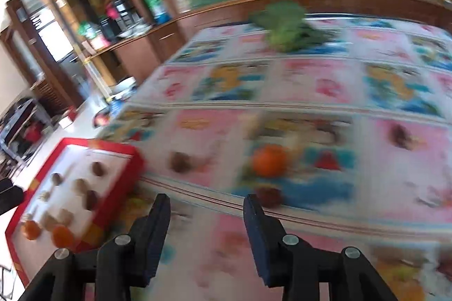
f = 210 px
Does the orange seen at column 269, row 160 fit in 0.6 inches of space side to side?
=> No
